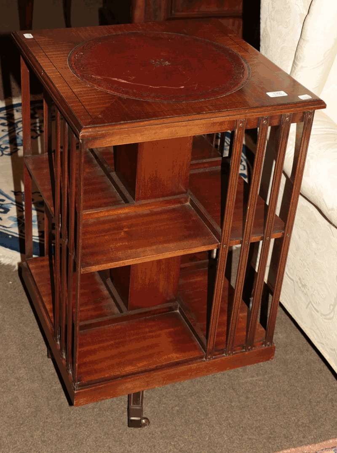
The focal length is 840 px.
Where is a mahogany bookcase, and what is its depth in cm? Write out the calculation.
Position in the image: (154, 206)
Opposite edges: (141, 424), (163, 22)
Span in pixels = √((163 − 141)² + (424 − 22)²) = 403 px
Actual span ≈ 87.5 cm
Depth = focal length × actual span / span in pixels = 840 × 87.5 / 403 = 182.4 cm
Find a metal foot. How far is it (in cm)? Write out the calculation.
Position in the image: (136, 411)
Opposite edges: (135, 393), (137, 427)
Span in pixels = √((137 − 135)² + (427 − 393)²) = 34 px
Actual span ≈ 8.0 cm
Depth = focal length × actual span / span in pixels = 840 × 8.0 / 34 = 197.6 cm
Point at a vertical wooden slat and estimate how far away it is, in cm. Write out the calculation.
Position in the image: (78, 257)
Opposite edges: (74, 381), (81, 140)
Span in pixels = √((81 − 74)² + (381 − 140)²) = 241 px
Actual span ≈ 47.2 cm
Depth = focal length × actual span / span in pixels = 840 × 47.2 / 241 = 164.5 cm
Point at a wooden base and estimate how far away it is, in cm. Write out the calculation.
Position in the image: (140, 331)
Opposite edges: (42, 326), (271, 358)
Span in pixels = √((271 − 42)² + (358 − 326)²) = 231 px
Actual span ≈ 52.9 cm
Depth = focal length × actual span / span in pixels = 840 × 52.9 / 231 = 192.4 cm
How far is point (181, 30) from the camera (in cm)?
191.7
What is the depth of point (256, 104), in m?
1.62
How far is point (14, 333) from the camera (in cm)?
222.4
